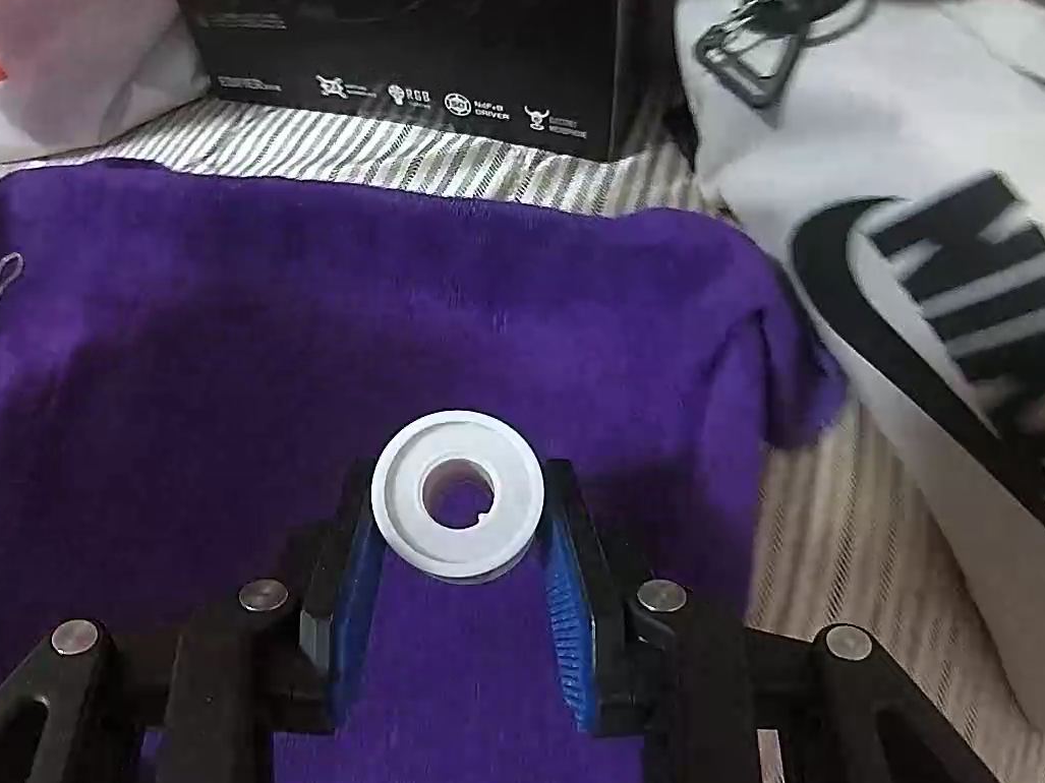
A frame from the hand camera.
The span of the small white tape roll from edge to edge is 2.8 cm.
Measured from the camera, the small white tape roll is 10.3 cm away.
